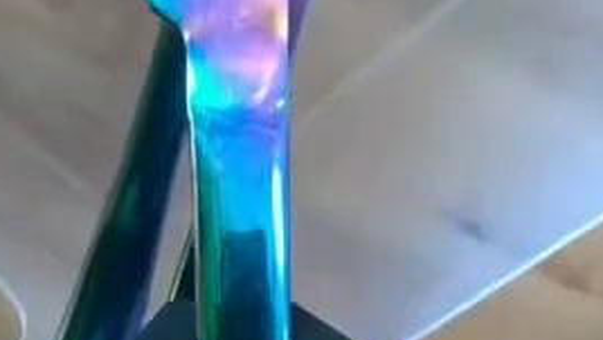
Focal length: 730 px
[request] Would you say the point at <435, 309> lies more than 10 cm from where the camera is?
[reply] Yes
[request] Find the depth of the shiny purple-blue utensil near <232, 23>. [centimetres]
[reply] Estimated at 9.0 cm.
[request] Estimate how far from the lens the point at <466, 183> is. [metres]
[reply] 0.226 m or so.
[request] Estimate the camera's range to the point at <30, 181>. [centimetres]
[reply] Somewhere near 19.9 cm.
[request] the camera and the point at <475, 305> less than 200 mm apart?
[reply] No
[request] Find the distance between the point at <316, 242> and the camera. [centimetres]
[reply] Roughly 22.6 cm from the viewpoint.
